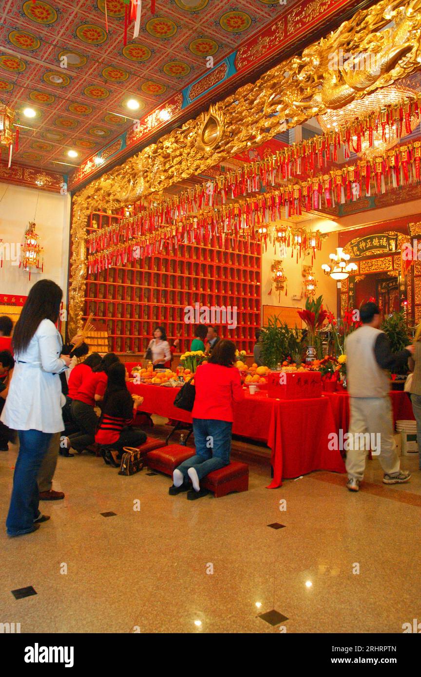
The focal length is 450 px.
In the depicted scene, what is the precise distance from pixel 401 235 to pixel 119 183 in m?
6.82

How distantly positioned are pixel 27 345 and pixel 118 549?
1229 mm

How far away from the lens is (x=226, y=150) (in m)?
5.67

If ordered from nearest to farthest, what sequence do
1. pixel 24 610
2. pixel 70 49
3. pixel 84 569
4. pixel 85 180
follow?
pixel 24 610, pixel 84 569, pixel 70 49, pixel 85 180

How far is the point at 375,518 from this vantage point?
2926 millimetres

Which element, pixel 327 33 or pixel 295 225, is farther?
pixel 295 225

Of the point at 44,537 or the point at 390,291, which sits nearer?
the point at 44,537

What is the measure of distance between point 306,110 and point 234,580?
4.38 meters

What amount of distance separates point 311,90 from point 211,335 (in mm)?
3325

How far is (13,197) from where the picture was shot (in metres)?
8.73

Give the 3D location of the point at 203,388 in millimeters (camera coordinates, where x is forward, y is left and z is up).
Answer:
(3520, 55, -392)

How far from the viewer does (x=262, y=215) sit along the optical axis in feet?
23.6

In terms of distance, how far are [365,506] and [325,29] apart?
4.31 m

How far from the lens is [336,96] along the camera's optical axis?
4.30 metres

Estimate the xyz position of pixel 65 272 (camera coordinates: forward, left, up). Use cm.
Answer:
(919, 295, 135)

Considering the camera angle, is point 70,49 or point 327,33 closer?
point 327,33

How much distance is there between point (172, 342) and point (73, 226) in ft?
10.5

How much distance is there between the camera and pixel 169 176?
21.9 feet

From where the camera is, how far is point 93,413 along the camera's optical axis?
465cm

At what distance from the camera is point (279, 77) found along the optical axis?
483cm

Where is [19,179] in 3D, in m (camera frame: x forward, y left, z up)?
(8.75, 3.69, 3.06)

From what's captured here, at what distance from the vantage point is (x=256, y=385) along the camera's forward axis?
15.1ft

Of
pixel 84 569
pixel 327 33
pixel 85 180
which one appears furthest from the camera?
pixel 85 180
